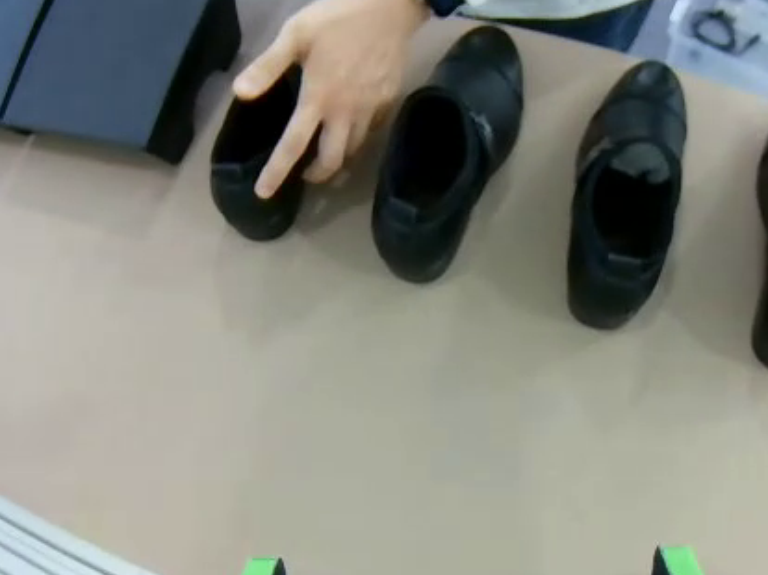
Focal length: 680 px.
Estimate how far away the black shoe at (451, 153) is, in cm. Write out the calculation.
True size ≈ 8.5 cm
Opposite edges: (396, 124), (491, 175)
Size in the image = sqrt((491 - 396)^2 + (175 - 124)^2) = 108 px
Distance from the camera = focal length * true size / size in the image = 680 * 8.5 / 108 = 53.5 cm
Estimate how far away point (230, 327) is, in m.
0.55
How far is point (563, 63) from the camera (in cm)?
61.1
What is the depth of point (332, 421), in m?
0.53
